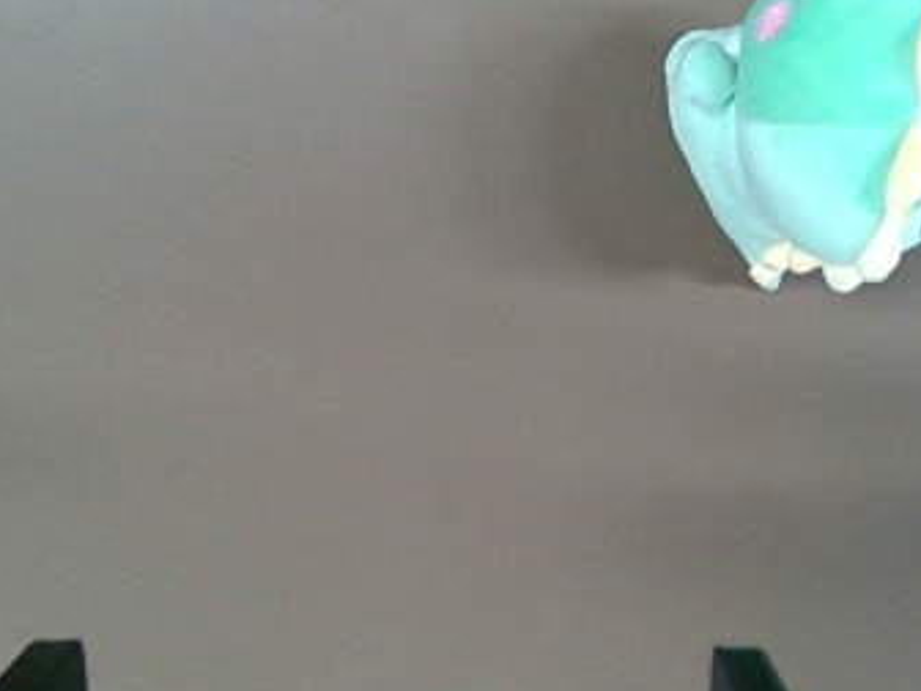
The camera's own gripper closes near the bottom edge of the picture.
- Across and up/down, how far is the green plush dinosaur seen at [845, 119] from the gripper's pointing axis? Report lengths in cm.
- right: 14.2 cm, then up: 9.4 cm
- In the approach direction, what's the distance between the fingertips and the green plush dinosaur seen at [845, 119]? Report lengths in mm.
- 219 mm
